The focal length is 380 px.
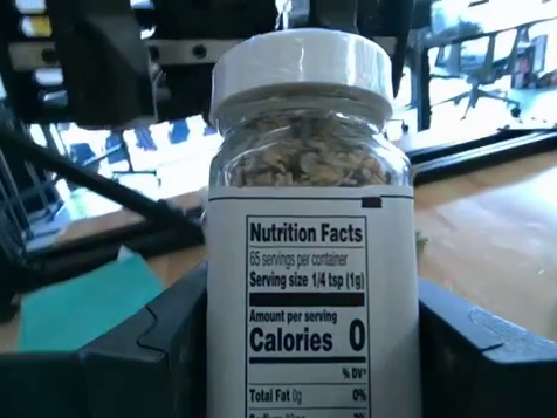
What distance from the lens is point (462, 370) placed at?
0.064 meters

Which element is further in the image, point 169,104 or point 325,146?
point 169,104

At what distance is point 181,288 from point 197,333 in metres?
0.013

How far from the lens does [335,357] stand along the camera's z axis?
68mm

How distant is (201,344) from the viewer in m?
0.077

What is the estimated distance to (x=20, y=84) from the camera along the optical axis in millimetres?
156

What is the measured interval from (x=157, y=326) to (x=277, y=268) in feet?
0.078

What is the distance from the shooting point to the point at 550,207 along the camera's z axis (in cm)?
39.7

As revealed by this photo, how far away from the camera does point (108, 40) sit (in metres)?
0.122

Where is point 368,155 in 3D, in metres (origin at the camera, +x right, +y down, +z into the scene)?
(0.018, -0.011, 0.076)

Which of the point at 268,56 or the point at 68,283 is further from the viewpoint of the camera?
the point at 68,283

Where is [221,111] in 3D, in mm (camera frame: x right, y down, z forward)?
(-12, -21, 82)

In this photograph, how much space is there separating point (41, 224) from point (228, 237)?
3199 millimetres

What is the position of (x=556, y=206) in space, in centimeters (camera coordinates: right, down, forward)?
(28.3, -0.2, 39.6)

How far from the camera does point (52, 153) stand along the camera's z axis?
386 mm

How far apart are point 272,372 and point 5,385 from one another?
4.3cm

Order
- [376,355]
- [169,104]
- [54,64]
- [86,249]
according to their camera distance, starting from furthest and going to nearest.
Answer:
[86,249], [169,104], [54,64], [376,355]

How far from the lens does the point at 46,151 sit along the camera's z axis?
38.1 cm

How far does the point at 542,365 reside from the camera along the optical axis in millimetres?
49

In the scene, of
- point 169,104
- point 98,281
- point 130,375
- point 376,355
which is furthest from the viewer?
point 98,281

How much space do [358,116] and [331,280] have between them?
3.5 centimetres

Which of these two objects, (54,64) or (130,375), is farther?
(54,64)

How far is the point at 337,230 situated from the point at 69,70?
4.89 inches
